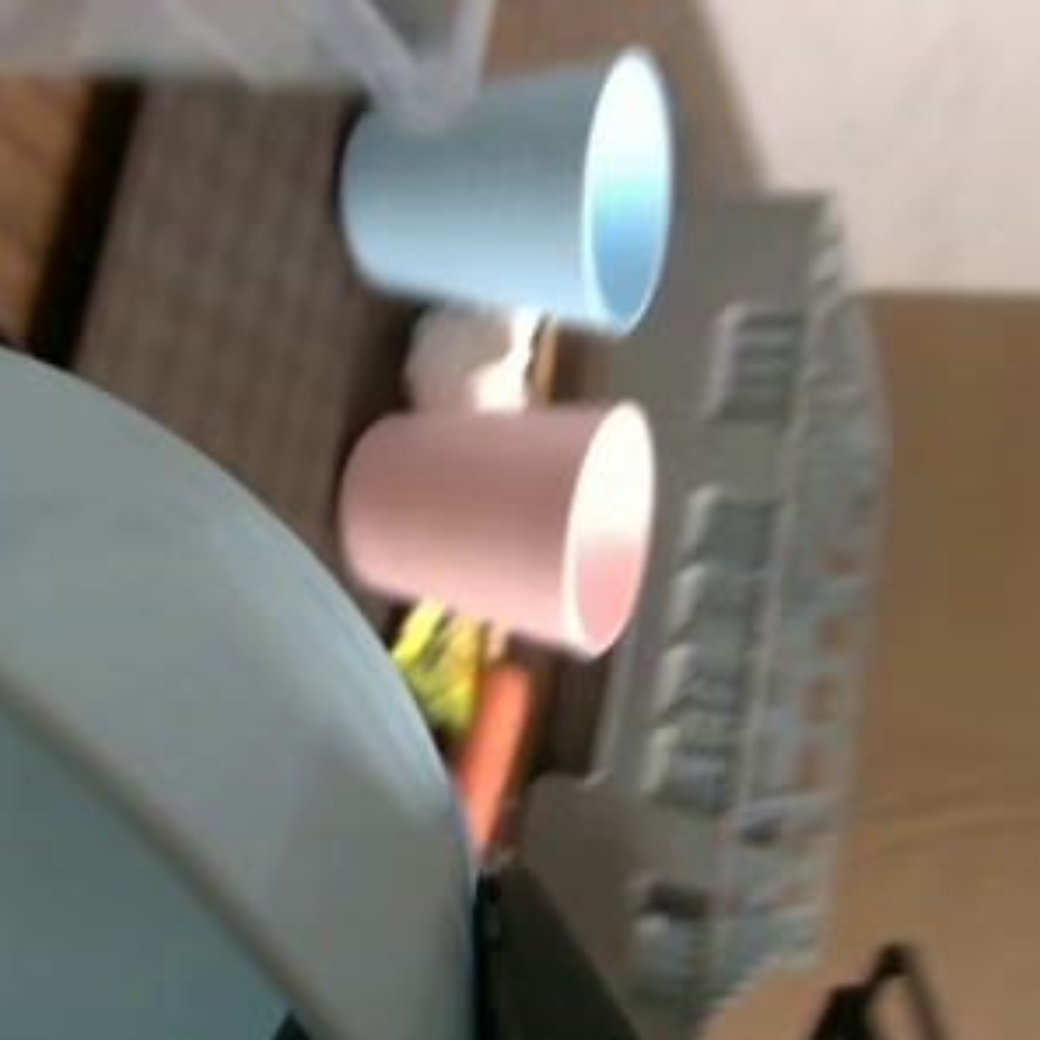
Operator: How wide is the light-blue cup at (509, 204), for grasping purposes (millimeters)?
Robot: Maybe 61 millimeters.
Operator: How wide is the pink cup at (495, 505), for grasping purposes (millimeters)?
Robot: Maybe 62 millimeters.
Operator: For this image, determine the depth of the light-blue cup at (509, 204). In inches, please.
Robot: Looks like 12.1 inches.
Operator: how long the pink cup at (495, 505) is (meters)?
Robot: Somewhere around 0.102 meters.
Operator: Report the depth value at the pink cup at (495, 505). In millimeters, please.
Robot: Roughly 328 millimeters from the viewpoint.
